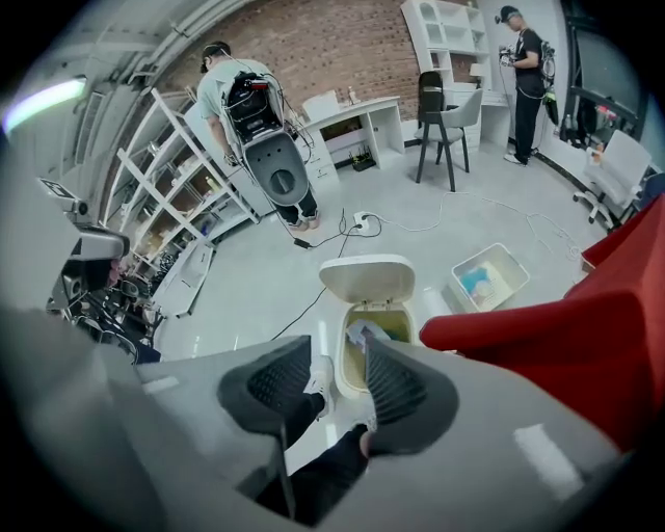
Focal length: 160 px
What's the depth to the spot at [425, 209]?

The camera is 1.081m from the spot at [425, 209].

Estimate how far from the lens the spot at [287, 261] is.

Estimated at 1.292m.

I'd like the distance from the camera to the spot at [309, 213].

That's 1.352m.

